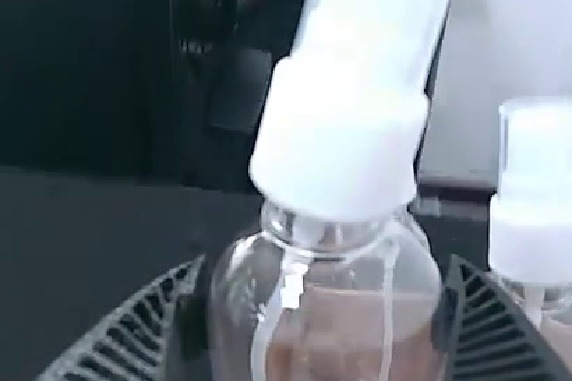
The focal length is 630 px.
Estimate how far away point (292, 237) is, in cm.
10.5
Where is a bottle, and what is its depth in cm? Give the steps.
Position in the image: (325, 297)
Edges: (212, 284), (440, 284)
Size in pixels = 440 - 212 = 228 px
True size: about 4.1 cm
Depth = focal length * true size / size in pixels = 630 * 4.1 / 228 = 11.3 cm
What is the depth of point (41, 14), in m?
0.573
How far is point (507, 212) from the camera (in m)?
0.159
